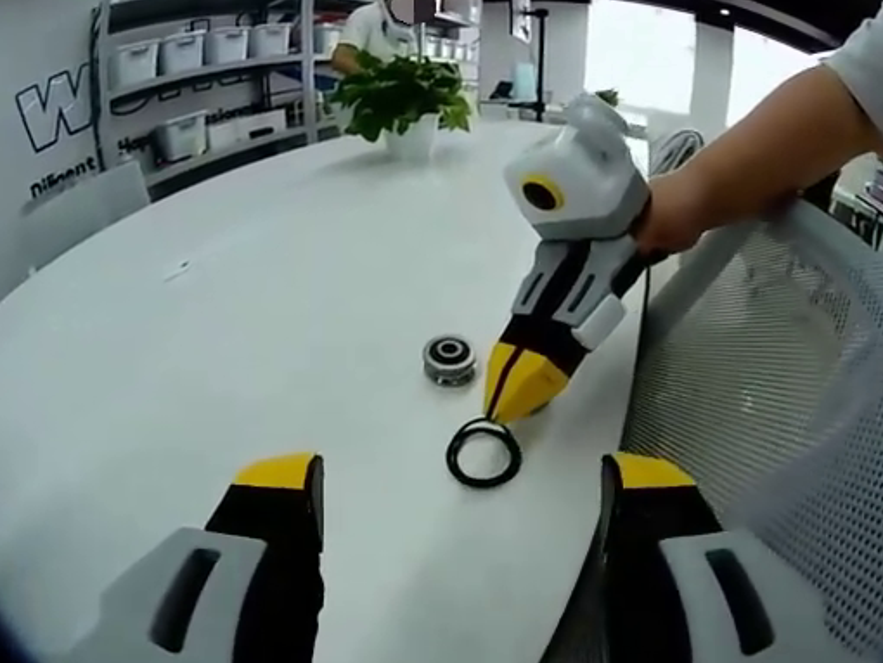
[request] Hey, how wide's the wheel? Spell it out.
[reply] four centimetres
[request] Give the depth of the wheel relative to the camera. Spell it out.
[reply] twenty-eight centimetres
